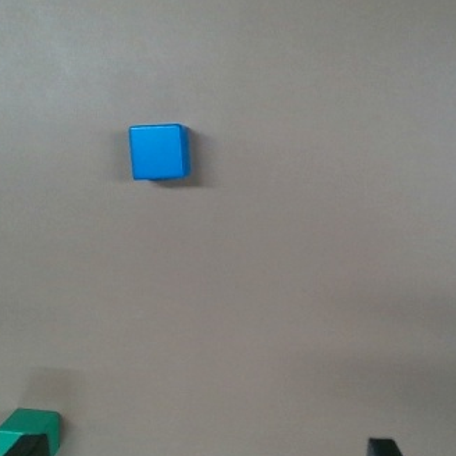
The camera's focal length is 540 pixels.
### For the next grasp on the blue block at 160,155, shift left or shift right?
Left.

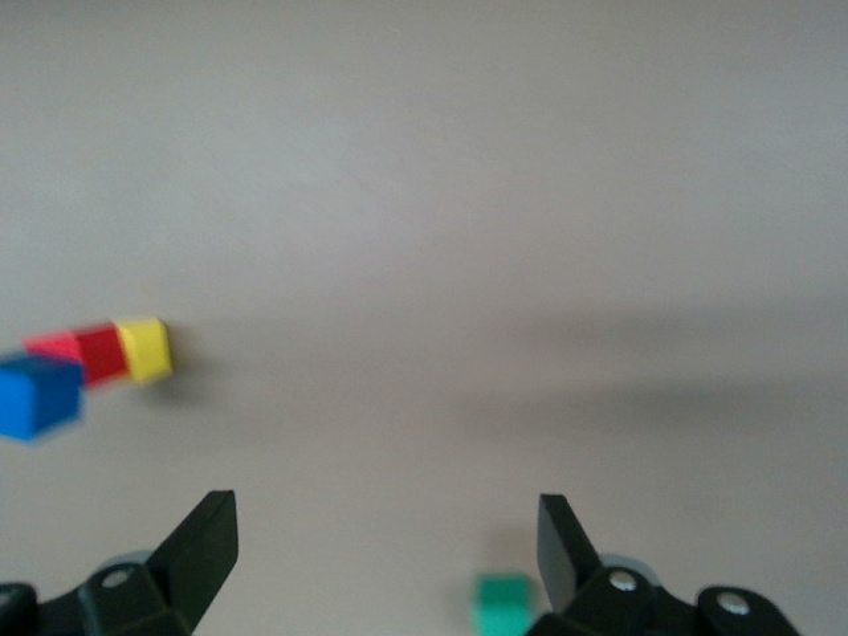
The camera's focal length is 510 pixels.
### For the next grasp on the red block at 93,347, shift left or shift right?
Left.

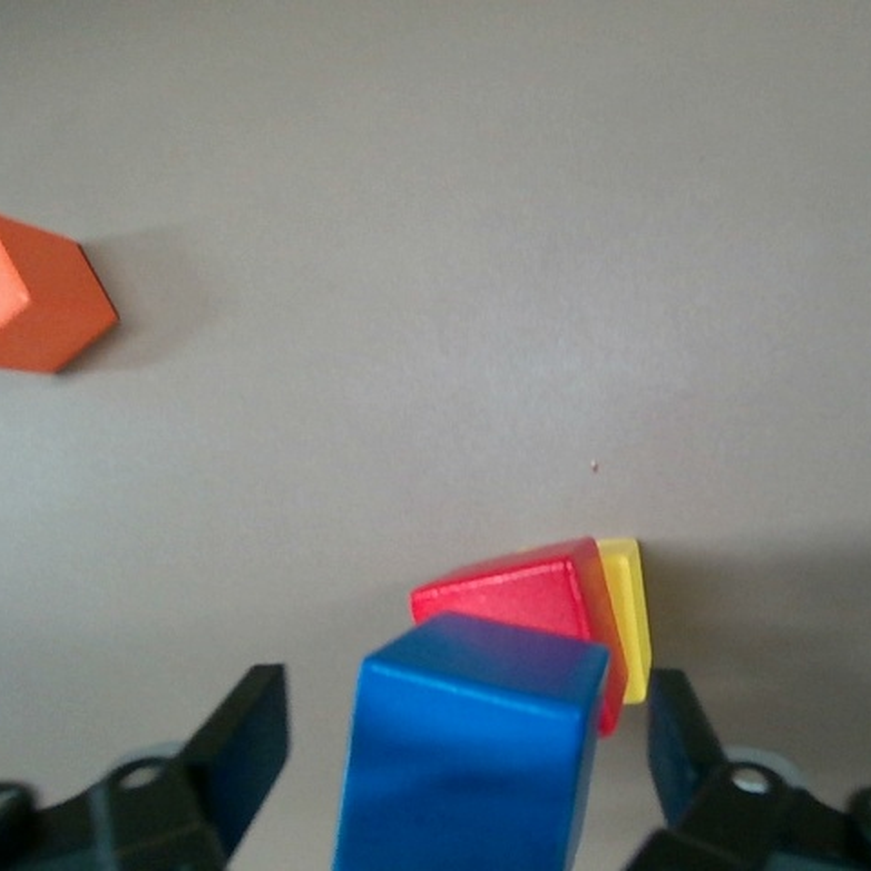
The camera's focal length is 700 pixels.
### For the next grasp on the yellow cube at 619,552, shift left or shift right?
Right.

